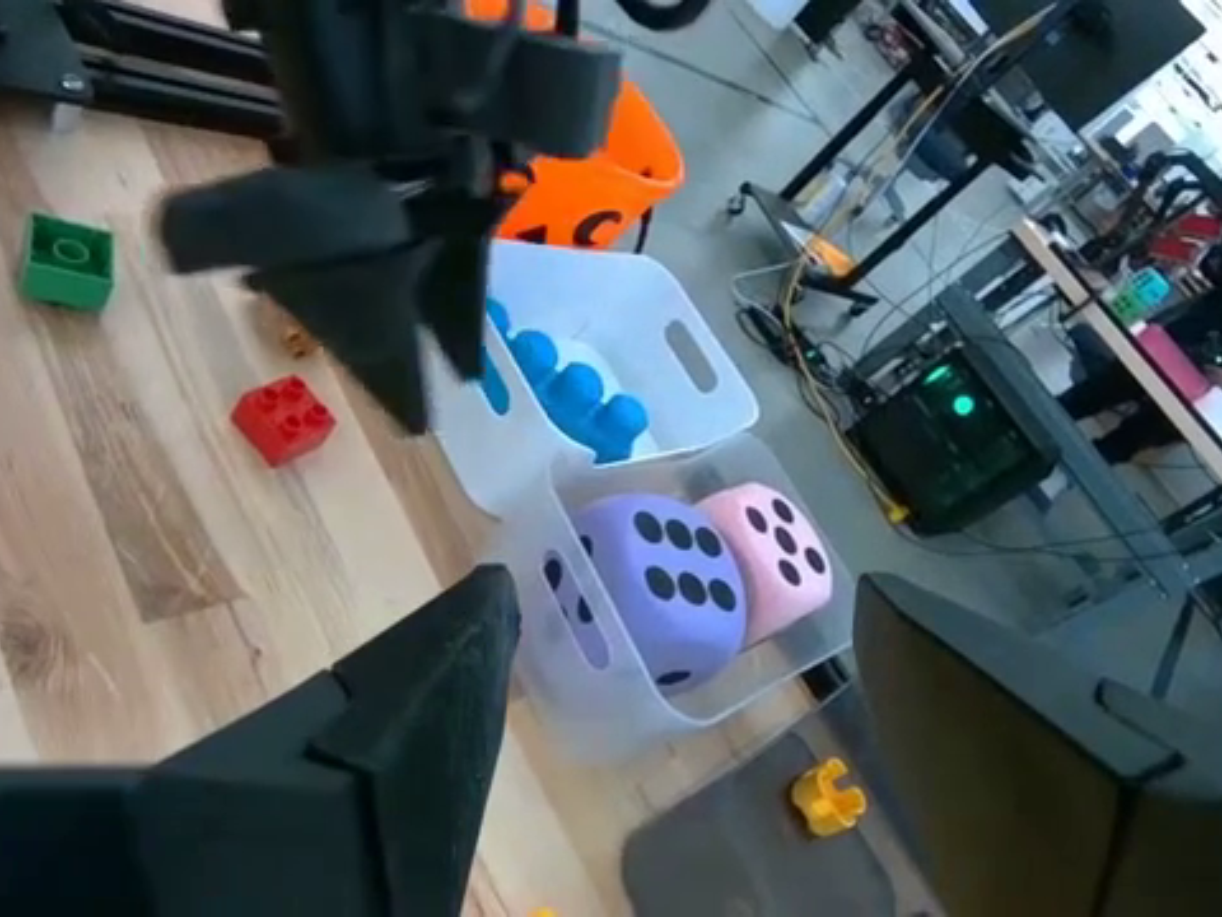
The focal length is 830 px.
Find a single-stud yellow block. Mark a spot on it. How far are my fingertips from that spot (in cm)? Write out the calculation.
Where the fingertips would meet: pixel (690, 603), depth: about 10.9 cm
Single-stud yellow block: pixel (831, 806), depth: about 45.4 cm
Forward = object depth - fingertip depth = 45.4 - 10.9 = 34.5 cm
Right of the fingertips: about 11.1 cm
Down from the fingertips: about 17.0 cm
Straight-line distance = sqrt(forward^2 + right^2 + down^2) = sqrt(34.5^2 + 11.1^2 + 17.0^2) = 40.0 cm
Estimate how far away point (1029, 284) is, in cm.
319.7
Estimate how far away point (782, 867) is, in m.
0.435
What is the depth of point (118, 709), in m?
0.287
